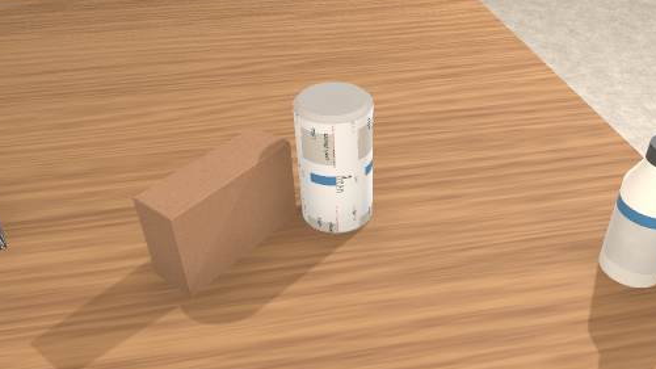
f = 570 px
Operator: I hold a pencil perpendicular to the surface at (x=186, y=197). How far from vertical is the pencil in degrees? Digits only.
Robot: 0
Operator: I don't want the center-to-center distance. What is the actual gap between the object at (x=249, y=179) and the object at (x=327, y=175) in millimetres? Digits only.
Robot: 5
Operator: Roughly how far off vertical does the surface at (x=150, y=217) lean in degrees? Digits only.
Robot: 1
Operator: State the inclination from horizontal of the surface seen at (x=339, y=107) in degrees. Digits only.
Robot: 0
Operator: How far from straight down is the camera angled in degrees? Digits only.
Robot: 53
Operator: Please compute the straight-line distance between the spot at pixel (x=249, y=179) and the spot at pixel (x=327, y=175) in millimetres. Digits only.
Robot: 63
